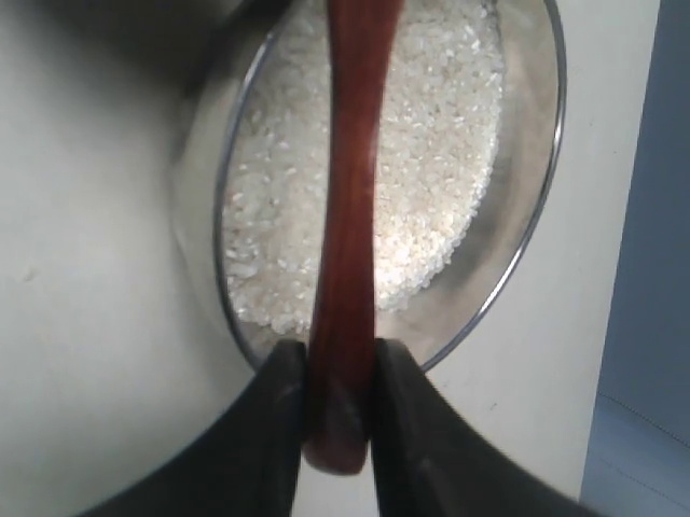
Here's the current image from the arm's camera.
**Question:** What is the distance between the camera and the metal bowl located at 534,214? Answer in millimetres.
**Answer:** around 197 mm

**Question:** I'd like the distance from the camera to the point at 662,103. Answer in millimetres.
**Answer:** around 652 mm

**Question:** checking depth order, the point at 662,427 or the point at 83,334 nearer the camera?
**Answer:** the point at 83,334

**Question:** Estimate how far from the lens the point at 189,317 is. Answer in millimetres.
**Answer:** around 190 mm

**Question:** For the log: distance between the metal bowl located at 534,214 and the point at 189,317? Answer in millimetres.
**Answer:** around 131 mm

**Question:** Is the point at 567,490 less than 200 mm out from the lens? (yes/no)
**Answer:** no

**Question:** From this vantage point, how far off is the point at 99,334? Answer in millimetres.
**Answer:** around 170 mm

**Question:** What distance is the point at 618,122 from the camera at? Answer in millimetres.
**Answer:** around 367 mm

